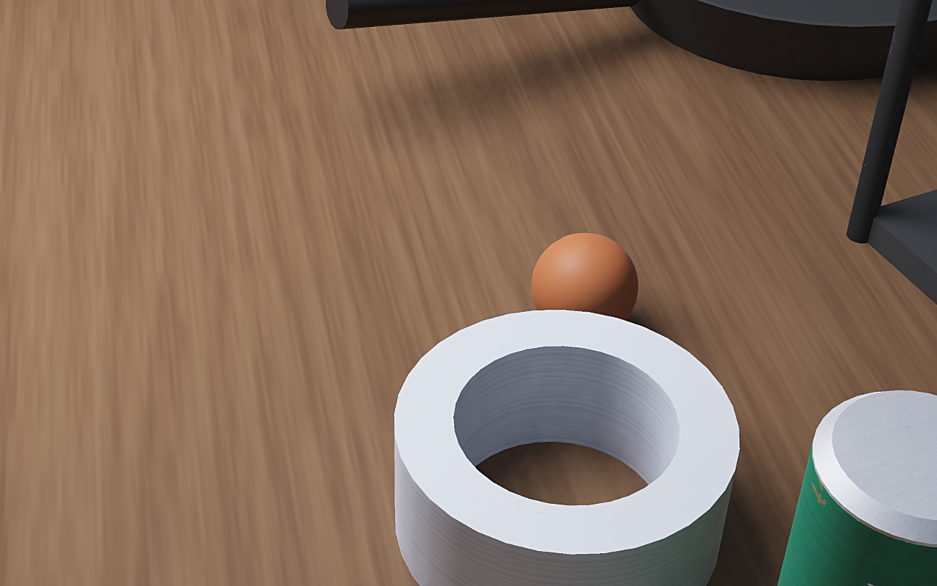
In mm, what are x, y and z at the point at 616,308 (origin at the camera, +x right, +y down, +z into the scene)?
(58, 6, 578)

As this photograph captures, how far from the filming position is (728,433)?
19.46 inches

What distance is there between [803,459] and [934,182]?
20.4 cm

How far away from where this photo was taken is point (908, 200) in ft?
2.16

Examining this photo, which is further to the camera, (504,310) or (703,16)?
(703,16)

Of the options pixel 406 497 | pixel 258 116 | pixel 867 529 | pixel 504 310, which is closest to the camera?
pixel 867 529

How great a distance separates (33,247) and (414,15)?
0.20 meters

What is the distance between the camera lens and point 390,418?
0.56 metres

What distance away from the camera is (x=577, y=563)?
455 millimetres

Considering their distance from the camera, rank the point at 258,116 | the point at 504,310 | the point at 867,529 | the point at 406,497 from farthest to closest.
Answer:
1. the point at 258,116
2. the point at 504,310
3. the point at 406,497
4. the point at 867,529

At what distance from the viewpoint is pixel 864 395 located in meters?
0.39

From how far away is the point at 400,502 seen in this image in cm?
49.7

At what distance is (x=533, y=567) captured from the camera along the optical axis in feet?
1.50

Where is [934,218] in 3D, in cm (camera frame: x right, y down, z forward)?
(20.4, -3.3, 64.9)

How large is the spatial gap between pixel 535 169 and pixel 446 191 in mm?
46

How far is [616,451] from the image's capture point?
54.9 cm

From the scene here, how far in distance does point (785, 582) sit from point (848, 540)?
0.04m

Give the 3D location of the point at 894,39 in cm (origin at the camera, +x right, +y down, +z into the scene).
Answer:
(17.1, -10.2, 59.6)

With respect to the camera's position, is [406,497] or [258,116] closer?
[406,497]

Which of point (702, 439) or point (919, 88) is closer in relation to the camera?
point (702, 439)

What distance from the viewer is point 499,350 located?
523mm

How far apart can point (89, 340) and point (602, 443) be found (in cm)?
20.9

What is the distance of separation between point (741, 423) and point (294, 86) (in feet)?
0.99
